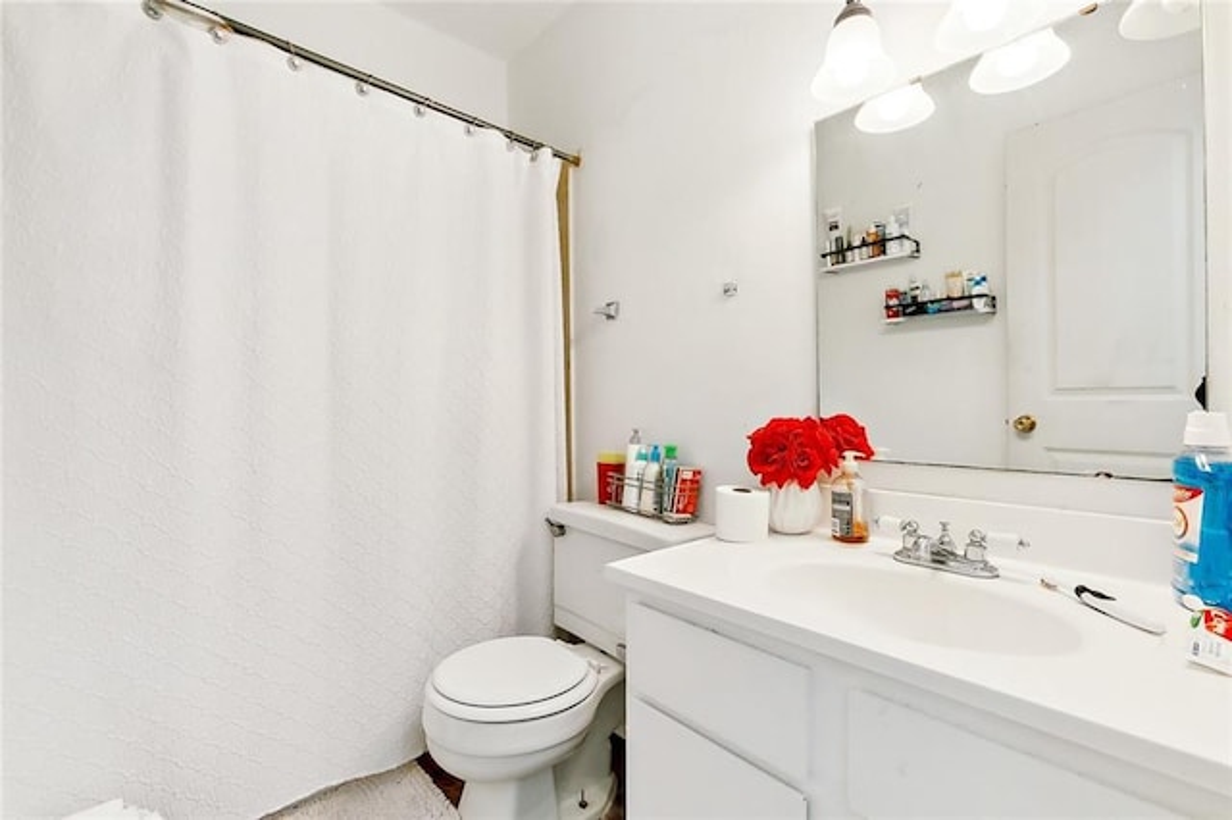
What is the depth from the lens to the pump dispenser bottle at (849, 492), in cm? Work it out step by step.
Edges: (848, 452), (850, 543)
Physical size parallel to the image plane ≈ 17.6 cm
Size in pixels = √((850 - 848)² + (543 - 452)²) = 91 px
Focal length ≈ 530 px
Distance from the camera = focal length × physical size / size in pixels = 530 × 17.6 / 91 = 102.5 cm
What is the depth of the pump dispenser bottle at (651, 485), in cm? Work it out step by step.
Edges: (653, 444), (648, 516)
Physical size parallel to the image plane ≈ 19.4 cm
Size in pixels = √((653 - 648)² + (516 - 444)²) = 72 px
Distance from the camera = focal length × physical size / size in pixels = 530 × 19.4 / 72 = 142.8 cm
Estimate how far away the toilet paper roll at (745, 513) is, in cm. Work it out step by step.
Edges: (742, 486), (742, 543)
Physical size parallel to the image plane ≈ 11.1 cm
Size in pixels = 543 - 486 = 57 px
Distance from the camera = focal length × physical size / size in pixels = 530 × 11.1 / 57 = 103.2 cm
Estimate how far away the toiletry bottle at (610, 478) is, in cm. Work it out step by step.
Edges: (609, 451), (609, 505)
Physical size parallel to the image plane ≈ 15.7 cm
Size in pixels = 505 - 451 = 54 px
Distance from the camera = focal length × physical size / size in pixels = 530 × 15.7 / 54 = 154.1 cm
